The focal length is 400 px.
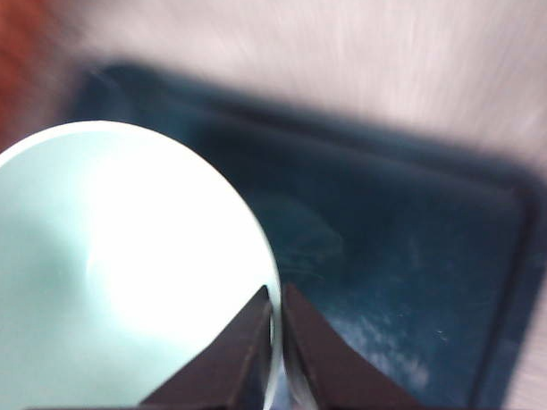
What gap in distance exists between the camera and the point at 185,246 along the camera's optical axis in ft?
0.535

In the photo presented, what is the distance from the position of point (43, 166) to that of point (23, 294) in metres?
0.053

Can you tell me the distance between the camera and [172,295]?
16.5 cm

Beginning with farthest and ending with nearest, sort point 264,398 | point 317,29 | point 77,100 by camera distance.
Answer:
point 77,100 > point 317,29 > point 264,398

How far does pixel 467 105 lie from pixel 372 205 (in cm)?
6.5

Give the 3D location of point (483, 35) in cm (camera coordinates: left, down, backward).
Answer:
(-9.9, -8.1, -19.1)

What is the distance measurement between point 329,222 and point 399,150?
0.048m

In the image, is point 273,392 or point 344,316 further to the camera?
point 344,316

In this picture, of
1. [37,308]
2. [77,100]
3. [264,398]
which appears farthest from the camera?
[77,100]

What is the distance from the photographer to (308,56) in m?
0.211

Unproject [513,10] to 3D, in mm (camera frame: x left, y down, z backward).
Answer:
(-113, -92, -188)

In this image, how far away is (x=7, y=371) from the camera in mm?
144

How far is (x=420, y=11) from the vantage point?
19.8 cm

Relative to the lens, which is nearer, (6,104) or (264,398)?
(264,398)

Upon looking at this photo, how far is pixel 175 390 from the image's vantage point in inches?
2.80

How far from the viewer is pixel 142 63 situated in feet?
0.761

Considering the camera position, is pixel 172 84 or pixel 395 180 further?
pixel 172 84

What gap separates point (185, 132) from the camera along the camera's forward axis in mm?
223

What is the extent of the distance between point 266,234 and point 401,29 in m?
0.123

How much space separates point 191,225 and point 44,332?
0.071 m

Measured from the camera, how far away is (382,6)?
203 millimetres

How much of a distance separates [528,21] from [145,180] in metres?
0.187

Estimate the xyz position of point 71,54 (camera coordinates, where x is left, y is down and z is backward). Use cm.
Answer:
(12.2, -9.2, -24.5)
